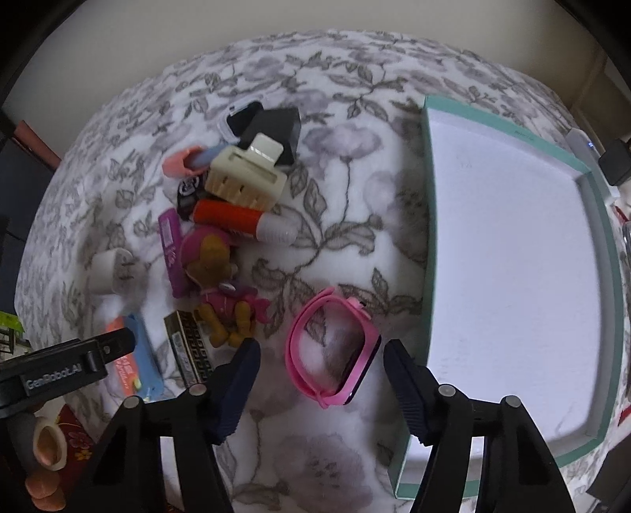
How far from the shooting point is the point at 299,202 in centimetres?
16.9

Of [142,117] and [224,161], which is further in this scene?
[142,117]

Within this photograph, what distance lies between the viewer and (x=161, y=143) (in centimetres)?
21.9

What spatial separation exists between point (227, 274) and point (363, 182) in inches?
4.52

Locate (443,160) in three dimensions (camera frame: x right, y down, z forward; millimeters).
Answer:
(101, -96, 163)

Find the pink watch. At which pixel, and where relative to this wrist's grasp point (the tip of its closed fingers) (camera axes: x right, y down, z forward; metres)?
(333, 349), offset (0.007, 0.006, 0.012)

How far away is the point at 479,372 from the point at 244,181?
19.3 centimetres

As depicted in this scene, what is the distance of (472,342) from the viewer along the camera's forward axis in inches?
5.05

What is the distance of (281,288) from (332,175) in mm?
93

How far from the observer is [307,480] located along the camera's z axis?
0.385 feet

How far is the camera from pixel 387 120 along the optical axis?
18.3 centimetres

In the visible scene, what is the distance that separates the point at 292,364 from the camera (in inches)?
5.05

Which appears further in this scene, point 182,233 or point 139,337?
point 182,233

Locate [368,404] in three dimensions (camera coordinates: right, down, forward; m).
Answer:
(0.029, 0.075, 0.129)

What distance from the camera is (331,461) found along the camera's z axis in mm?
121

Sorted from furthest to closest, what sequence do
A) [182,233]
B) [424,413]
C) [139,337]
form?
[182,233], [139,337], [424,413]

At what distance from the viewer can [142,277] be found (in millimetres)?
171

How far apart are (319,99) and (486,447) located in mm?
289

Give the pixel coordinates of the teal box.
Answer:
(428, 276)
